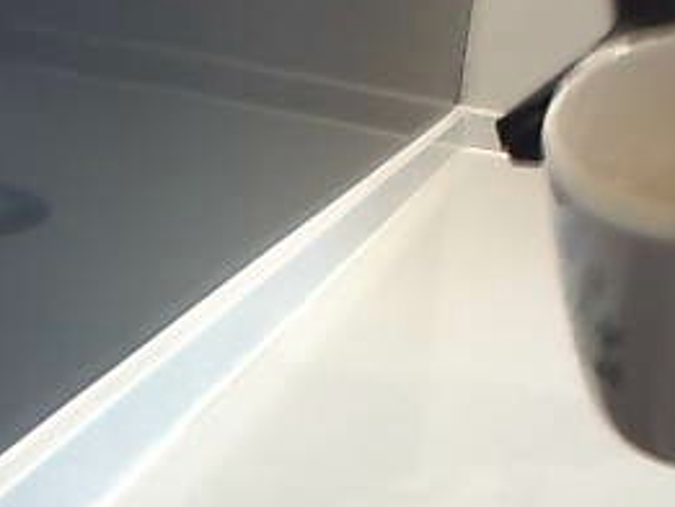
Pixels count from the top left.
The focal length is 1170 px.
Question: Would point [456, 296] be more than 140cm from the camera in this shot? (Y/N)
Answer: N

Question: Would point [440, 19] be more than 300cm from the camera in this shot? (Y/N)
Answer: N

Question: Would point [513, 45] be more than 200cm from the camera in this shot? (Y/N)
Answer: N

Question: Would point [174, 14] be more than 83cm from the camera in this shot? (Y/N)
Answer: N

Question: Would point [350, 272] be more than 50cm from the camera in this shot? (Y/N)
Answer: Y

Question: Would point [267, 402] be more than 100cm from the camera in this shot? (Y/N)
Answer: N

